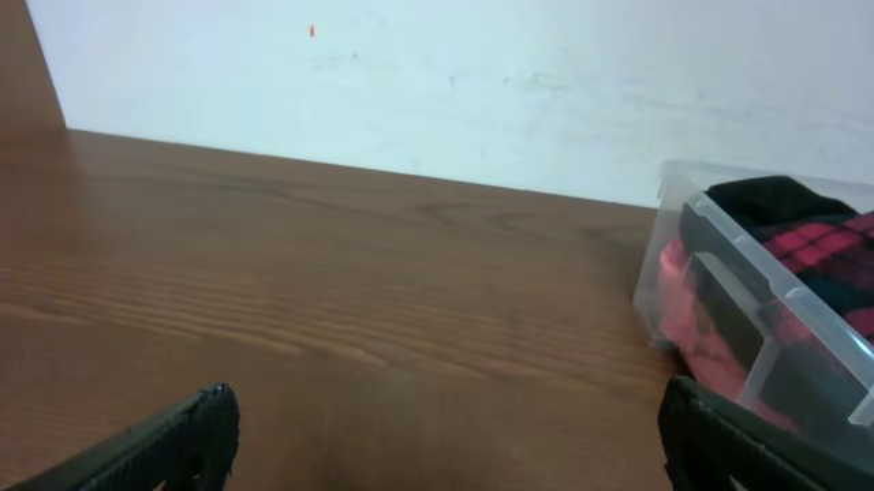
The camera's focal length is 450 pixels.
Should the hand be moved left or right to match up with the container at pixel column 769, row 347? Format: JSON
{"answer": "right"}
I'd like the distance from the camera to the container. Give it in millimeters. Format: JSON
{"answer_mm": 239}
